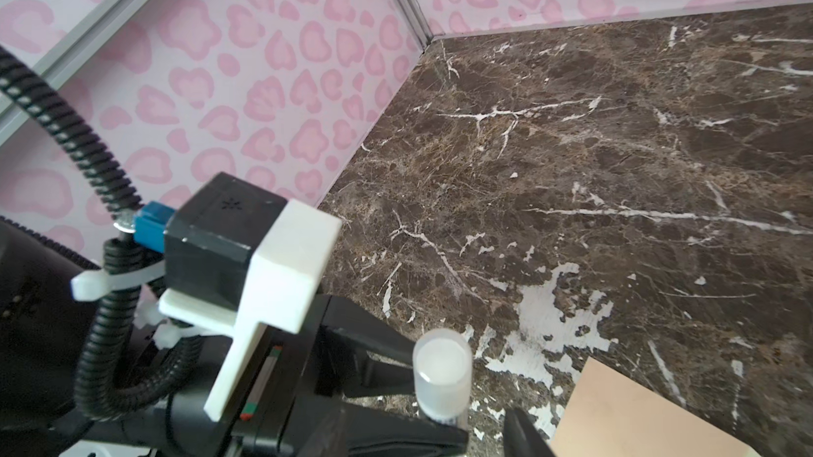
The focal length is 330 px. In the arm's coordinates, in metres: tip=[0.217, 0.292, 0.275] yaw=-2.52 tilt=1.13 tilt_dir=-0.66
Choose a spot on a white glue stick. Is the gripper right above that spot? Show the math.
White glue stick: at (442, 351)
Spot straight below the gripper: (574, 427)
Offset right in the image ≈ -0.014 m
Offset up in the image ≈ 0.021 m
Image right, in the arm's axes = (cos(yaw), sin(yaw)) = (cos(-2.52), sin(-2.52)) = (-0.813, -0.582)
Image up, in the arm's axes = (-sin(yaw), cos(yaw)) = (0.582, -0.813)
Move = offset right · image right + offset up · image up = -0.014 · (-0.813, -0.582) + 0.021 · (0.582, -0.813) = (0.024, -0.009) m
Goal = tip + move = (0.217, 0.292) + (0.024, -0.009) = (0.241, 0.283) m
Length of the move = √(0.024² + (-0.009)²) = 0.026 m
Lined up (within 0.02 m)? 0.026 ≥ 0.02, so no
